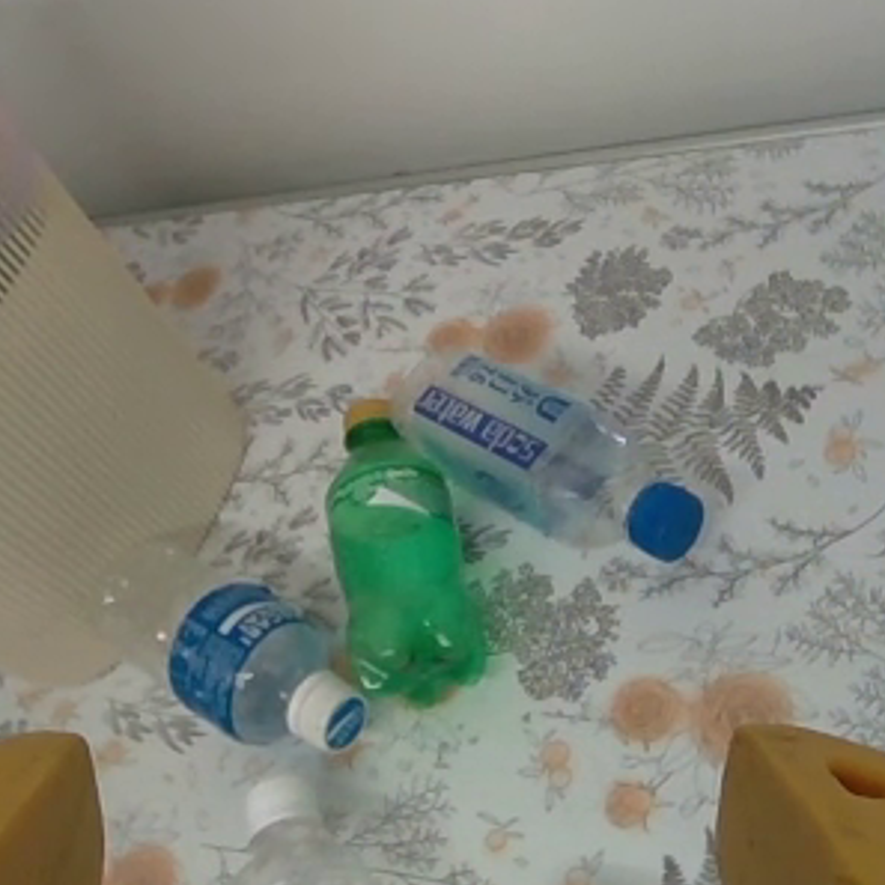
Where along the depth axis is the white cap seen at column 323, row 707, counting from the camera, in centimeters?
50.9
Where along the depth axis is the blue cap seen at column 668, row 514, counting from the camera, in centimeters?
49.9
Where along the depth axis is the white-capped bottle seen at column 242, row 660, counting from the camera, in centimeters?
52.2
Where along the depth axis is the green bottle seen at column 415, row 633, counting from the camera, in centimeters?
50.3
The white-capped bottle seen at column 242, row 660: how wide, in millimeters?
64
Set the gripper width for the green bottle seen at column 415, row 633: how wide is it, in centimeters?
6.0
